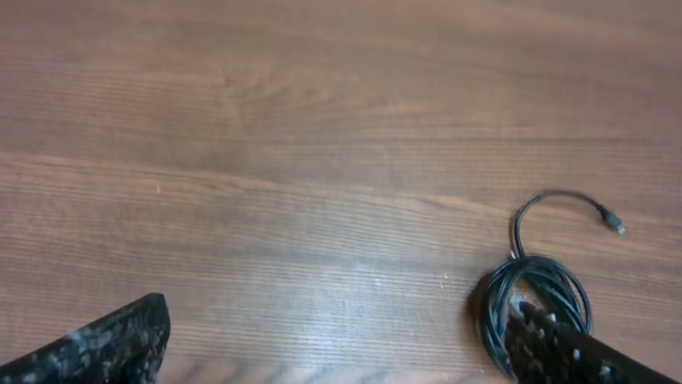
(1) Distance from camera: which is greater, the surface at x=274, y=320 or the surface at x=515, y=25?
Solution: The surface at x=515, y=25.
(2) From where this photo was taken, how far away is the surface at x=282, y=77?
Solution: About 397 mm.
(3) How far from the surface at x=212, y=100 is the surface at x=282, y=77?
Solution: About 84 mm.
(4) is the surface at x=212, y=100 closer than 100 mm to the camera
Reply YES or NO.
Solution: NO.
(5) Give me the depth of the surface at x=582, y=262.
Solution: About 350 mm.
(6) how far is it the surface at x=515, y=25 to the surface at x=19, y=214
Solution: About 644 mm.
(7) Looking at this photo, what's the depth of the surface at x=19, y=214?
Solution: About 281 mm.
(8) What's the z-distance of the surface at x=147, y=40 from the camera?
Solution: About 390 mm.
